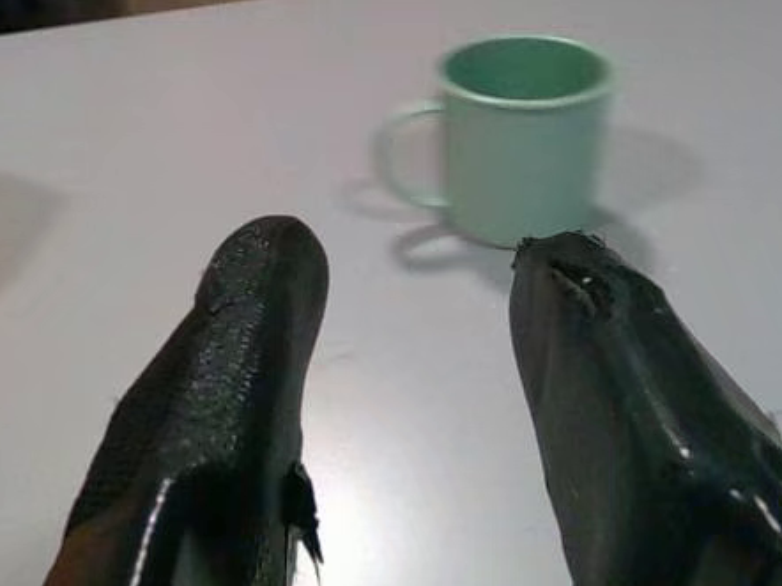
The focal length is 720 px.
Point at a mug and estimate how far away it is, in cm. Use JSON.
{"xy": [552, 128], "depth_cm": 30.2}
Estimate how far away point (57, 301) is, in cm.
31.8
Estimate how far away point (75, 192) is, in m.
0.39
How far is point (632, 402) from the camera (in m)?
0.06
